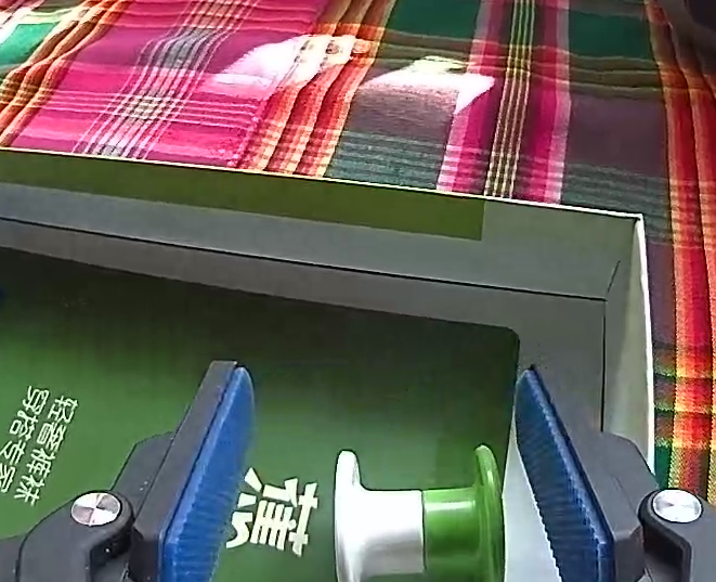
Input: Give me the range from the camera to the spot at (203,159). Tell me briefly.
Output: Close to 8.6in.
Input: What's the camera depth reading for the spot at (680,151)? Tell me briefly.
Output: 8.1in.
Input: Quick one: depth of the spot at (551,69)? Tell me briefly.
Output: Maybe 9.2in.
Input: Please tell me the depth of the spot at (272,331) as seen from the camera. Tell me briefly.
Output: Depth: 6.9in.
Input: Determine the distance from the spot at (598,121) to the spot at (203,159). Tell me briefly.
Output: Somewhere around 5.4in.
Input: distance the spot at (680,151) and the spot at (272,331)
Tell me briefly.
Output: Straight line: 5.8in.
